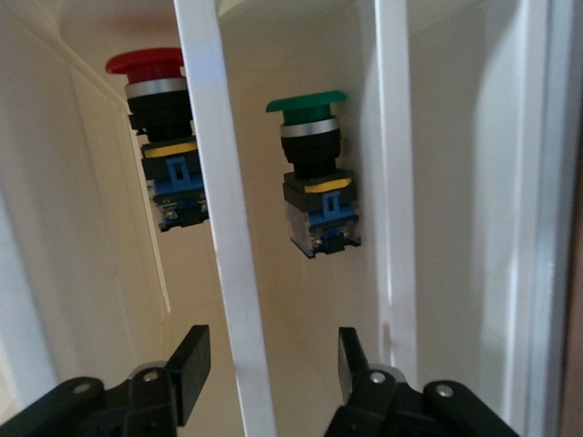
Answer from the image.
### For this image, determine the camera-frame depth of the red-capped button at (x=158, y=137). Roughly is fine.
roughly 16 cm

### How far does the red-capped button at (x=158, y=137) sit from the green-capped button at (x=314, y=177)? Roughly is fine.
roughly 7 cm

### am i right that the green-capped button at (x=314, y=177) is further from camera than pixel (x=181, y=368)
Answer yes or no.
yes

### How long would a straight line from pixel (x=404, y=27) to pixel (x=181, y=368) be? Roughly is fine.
roughly 14 cm

